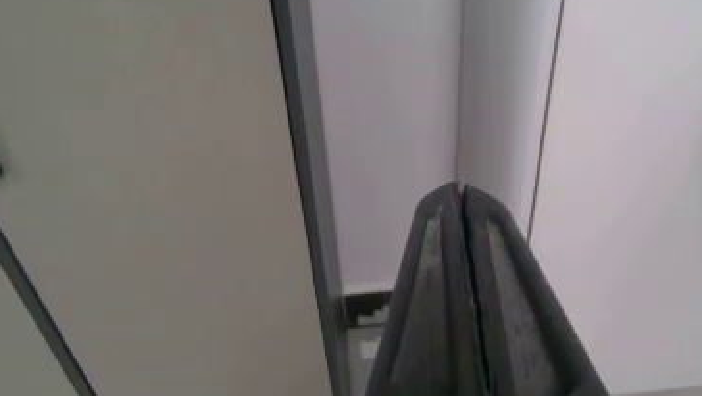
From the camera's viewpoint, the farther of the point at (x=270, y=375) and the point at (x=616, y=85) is the point at (x=270, y=375).
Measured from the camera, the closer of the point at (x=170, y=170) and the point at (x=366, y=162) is the point at (x=170, y=170).
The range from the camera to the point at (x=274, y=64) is thirty-nine centimetres.
